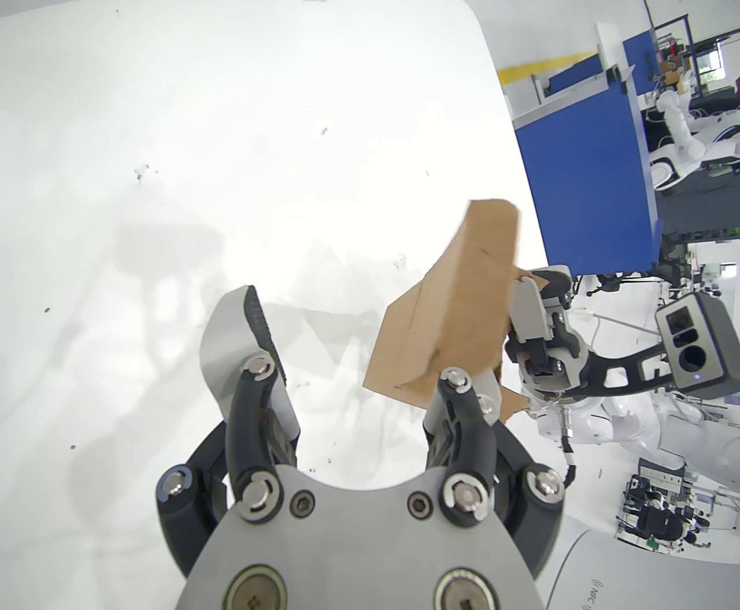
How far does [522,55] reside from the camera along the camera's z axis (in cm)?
199.7

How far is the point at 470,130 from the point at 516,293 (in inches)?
15.24

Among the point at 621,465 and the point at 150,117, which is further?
the point at 621,465

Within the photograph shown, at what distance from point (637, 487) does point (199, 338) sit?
23.231ft

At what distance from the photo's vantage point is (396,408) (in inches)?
13.82

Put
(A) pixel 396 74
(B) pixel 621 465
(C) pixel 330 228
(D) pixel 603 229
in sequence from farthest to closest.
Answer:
(B) pixel 621 465
(D) pixel 603 229
(A) pixel 396 74
(C) pixel 330 228

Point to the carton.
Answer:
(462, 278)

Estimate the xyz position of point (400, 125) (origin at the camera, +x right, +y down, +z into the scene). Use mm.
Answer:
(52, -239, 347)

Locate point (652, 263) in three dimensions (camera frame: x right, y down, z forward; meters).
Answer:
(1.004, -0.168, 0.882)

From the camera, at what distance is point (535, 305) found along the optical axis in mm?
179

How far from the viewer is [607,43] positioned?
128.6 cm

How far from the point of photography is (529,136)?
3.026ft

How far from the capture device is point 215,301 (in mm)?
227

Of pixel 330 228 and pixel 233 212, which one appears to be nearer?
pixel 233 212

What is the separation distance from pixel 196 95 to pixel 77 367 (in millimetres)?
226

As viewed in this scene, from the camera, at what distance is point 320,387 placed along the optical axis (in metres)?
0.287

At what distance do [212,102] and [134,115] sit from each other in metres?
0.061

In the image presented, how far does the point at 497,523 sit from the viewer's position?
0.055 m
